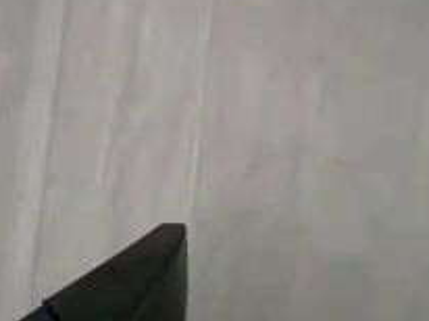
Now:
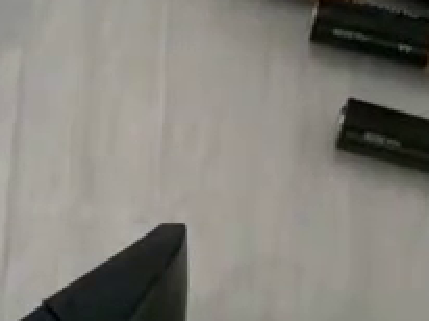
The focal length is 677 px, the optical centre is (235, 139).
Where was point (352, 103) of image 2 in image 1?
out of view
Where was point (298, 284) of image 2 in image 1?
out of view
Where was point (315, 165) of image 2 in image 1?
out of view
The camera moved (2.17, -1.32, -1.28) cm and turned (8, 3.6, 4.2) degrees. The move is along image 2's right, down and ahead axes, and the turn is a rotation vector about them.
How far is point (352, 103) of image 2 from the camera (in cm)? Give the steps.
In image 1: out of view, so can't triangulate
Estimated depth ≈ 17.5 cm
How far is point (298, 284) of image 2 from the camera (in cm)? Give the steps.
In image 1: out of view, so can't triangulate
Estimated depth ≈ 17.0 cm
